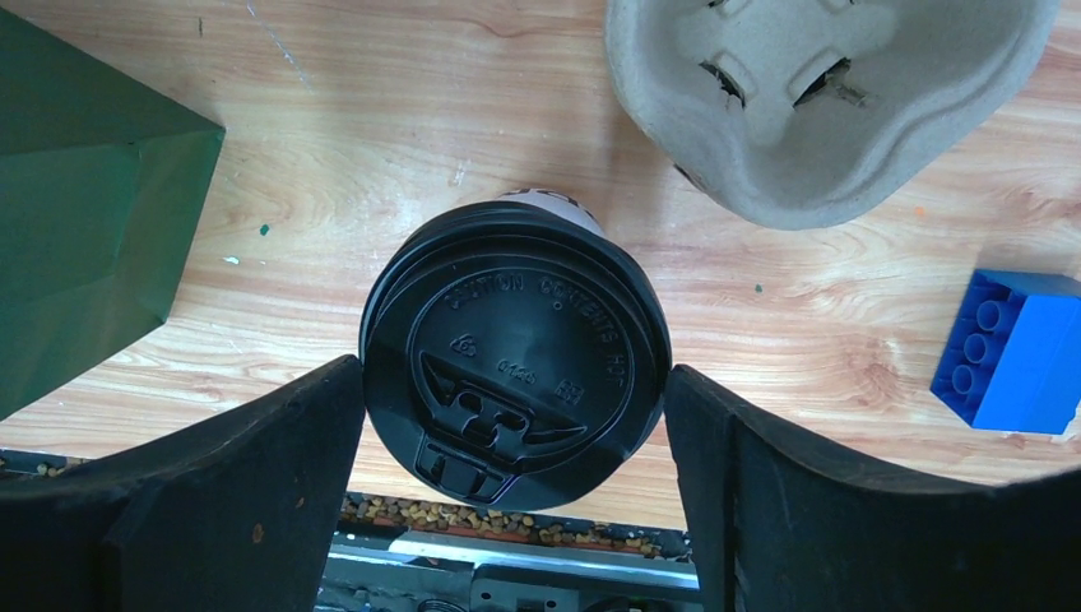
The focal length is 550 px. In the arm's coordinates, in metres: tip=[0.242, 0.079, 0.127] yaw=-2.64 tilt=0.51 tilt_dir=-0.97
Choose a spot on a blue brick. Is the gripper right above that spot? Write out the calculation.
Blue brick: pixel (1014, 351)
Where the gripper would land: (513, 368)
Gap right in the picture ≈ 0.198 m
Gap up in the picture ≈ -0.032 m, after correcting for the viewing angle (in raw pixels, the point is above the landing spot)
Picture right, in the arm's axes = (cos(yaw), sin(yaw)) = (cos(-2.64), sin(-2.64)) = (-0.877, -0.481)
Picture up, in the arm's axes = (-sin(yaw), cos(yaw)) = (0.481, -0.877)
Move = gap right · picture right + gap up · picture up = 0.198 · (-0.877, -0.481) + (-0.032) · (0.481, -0.877) = (-0.189, -0.067) m
New position = tip + move = (0.242, 0.079) + (-0.189, -0.067) = (0.053, 0.012) m
Distance to move = √((-0.189)² + (-0.067)²) = 0.201 m
Lined up (within 0.02 m)? 0.201 ≥ 0.02, so no
